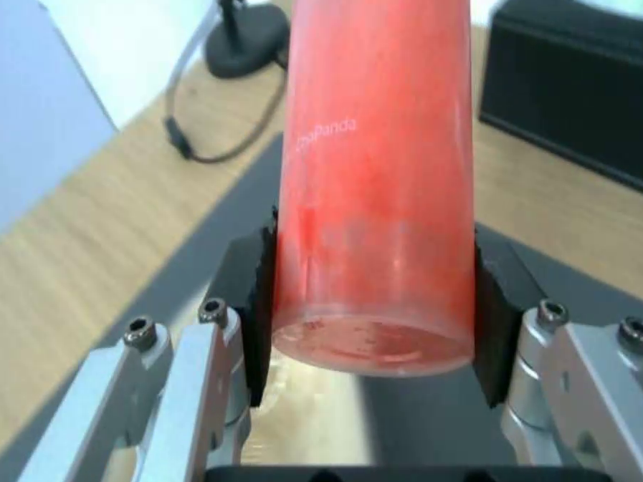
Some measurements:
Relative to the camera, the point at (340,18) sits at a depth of 10.3 cm.
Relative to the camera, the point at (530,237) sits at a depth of 29.6 cm.
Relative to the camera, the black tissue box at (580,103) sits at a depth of 28.9 cm.
